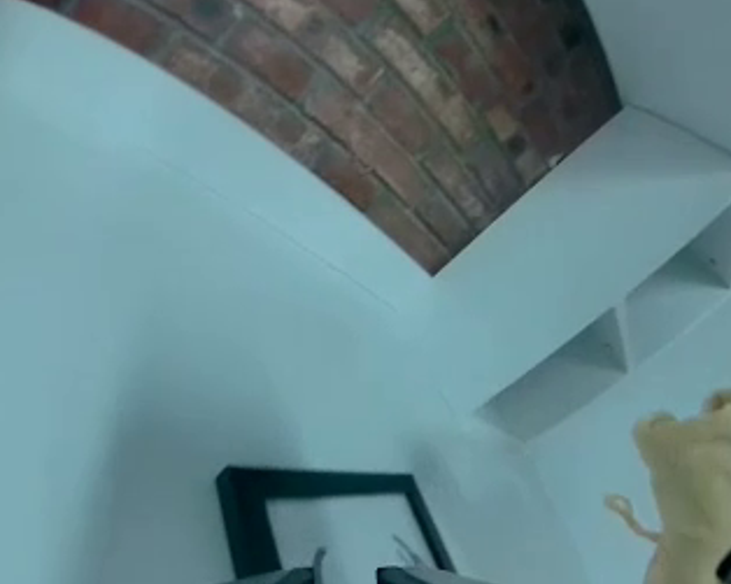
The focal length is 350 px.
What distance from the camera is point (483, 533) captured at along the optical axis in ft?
0.831

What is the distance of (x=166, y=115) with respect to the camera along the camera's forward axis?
337 millimetres

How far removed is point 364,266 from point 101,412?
1.417 ft

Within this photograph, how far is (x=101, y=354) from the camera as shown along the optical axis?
130 mm

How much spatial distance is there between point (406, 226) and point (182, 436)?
537 mm

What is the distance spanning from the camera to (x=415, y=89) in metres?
0.490

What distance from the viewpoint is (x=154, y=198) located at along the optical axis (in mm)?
277

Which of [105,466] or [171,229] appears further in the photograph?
[171,229]

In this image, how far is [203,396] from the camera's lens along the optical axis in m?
0.156

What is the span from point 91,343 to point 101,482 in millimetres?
68

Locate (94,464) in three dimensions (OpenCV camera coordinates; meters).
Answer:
(-0.096, 0.054, 0.092)

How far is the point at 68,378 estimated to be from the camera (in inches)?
4.33

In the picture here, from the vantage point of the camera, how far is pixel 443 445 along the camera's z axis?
1.077ft

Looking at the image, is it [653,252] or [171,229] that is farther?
[653,252]

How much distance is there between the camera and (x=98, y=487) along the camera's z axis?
0.285 ft

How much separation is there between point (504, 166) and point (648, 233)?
0.276 m

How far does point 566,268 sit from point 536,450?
1.196ft

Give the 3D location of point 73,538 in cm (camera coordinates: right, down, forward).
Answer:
(-9.0, 6.8, 6.8)

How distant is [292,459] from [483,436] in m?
0.376

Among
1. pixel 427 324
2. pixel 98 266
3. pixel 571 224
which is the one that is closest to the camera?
pixel 98 266

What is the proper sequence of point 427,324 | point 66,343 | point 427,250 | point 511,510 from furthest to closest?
point 427,250
point 427,324
point 511,510
point 66,343

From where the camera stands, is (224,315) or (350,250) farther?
(350,250)

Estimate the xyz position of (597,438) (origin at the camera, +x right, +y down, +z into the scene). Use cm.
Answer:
(42.3, 23.7, 53.4)
